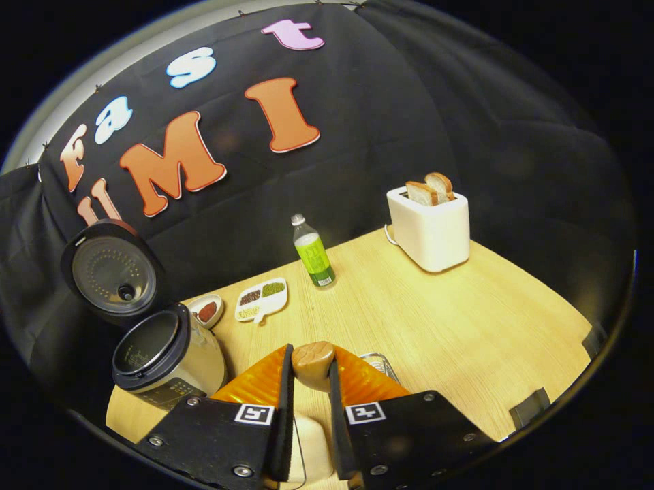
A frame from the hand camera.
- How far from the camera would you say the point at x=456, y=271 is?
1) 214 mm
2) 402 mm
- 2
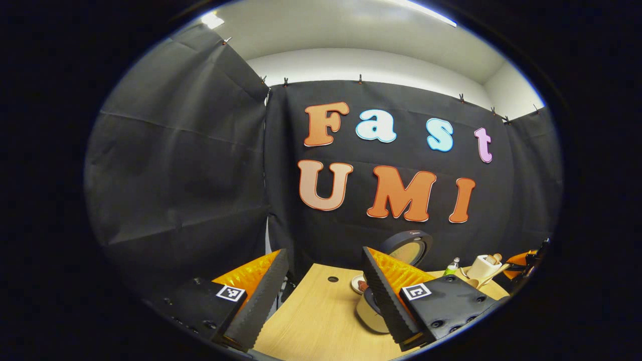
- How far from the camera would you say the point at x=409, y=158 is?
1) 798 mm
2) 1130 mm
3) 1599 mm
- 1
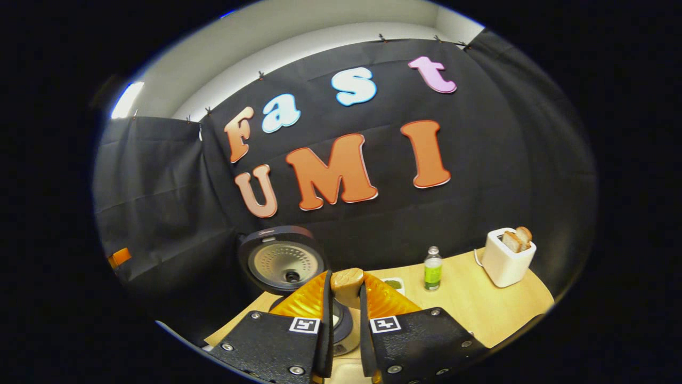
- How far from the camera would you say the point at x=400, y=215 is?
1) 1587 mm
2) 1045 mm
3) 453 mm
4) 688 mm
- 4
